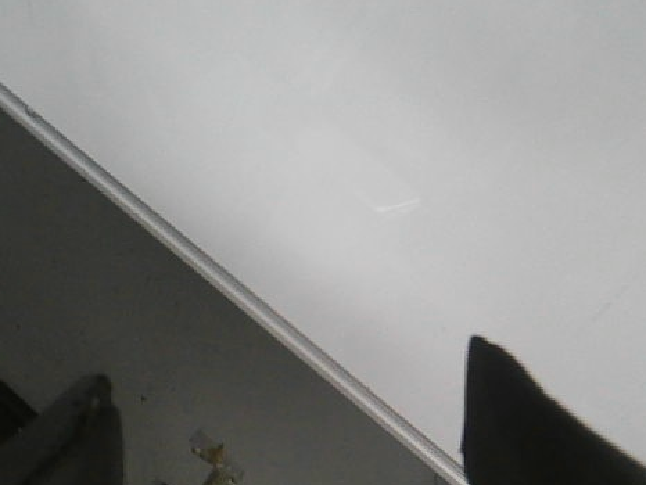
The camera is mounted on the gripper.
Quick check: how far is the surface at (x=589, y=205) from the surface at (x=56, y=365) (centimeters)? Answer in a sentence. I'd say 96.1 cm.
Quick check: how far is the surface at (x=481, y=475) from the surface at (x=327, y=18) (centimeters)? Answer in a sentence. I'd say 27.9 cm.
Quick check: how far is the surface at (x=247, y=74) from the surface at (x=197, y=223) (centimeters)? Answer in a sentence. I'd say 11.5 cm.
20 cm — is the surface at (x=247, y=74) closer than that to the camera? Nope
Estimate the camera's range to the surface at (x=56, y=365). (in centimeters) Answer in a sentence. It's roughly 108.4 cm from the lens.
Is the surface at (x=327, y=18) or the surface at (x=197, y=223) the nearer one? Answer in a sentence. It's the surface at (x=327, y=18).
